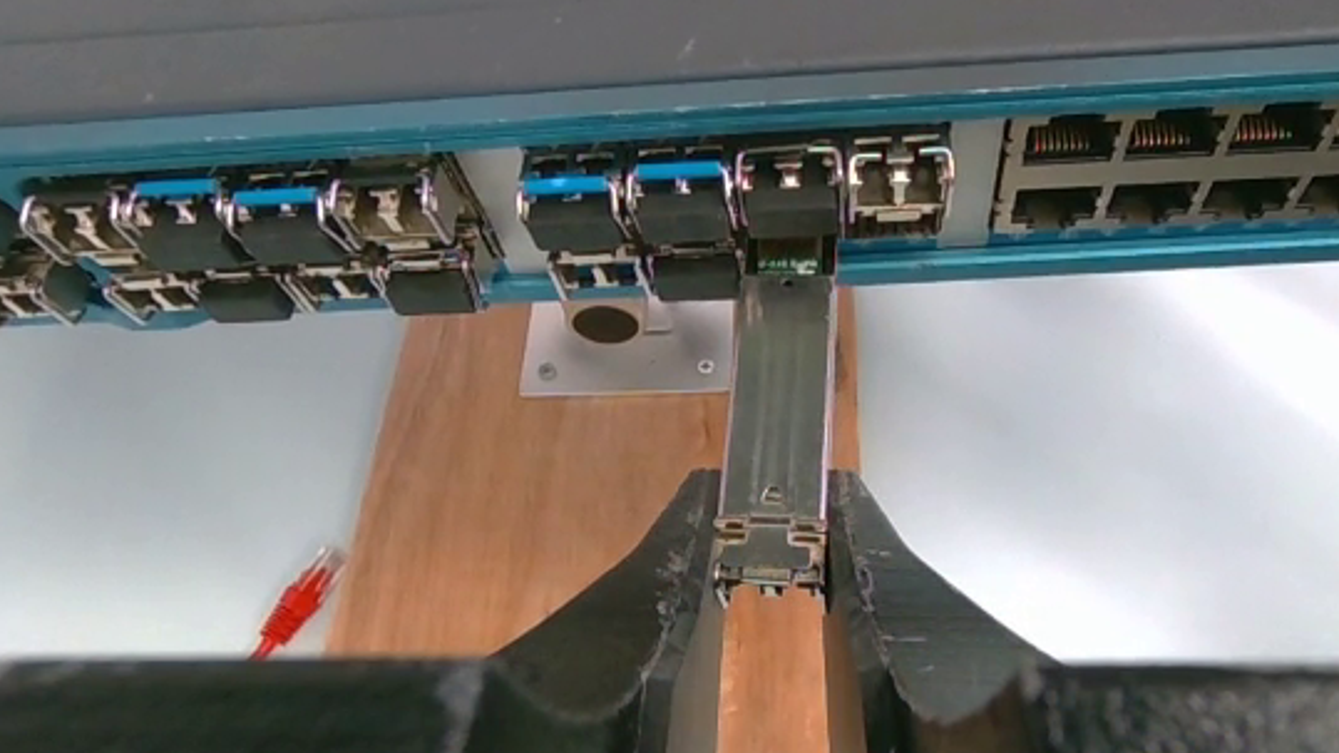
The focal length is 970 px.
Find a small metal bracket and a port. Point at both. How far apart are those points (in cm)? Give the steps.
Small metal bracket: at (768, 545), depth ≈ 12.3 cm
Port: at (1288, 125), depth ≈ 13.3 cm
Difference across the image ≈ 9.1 cm
Depth difference = 13.3 - 12.3 = 1.0 cm
Distance = √(difference across the image² + depth difference²) = √(9.1² + 1.0²) = 9.2 cm
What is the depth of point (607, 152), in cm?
13.0
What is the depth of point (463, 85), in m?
0.126
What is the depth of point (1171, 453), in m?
0.434
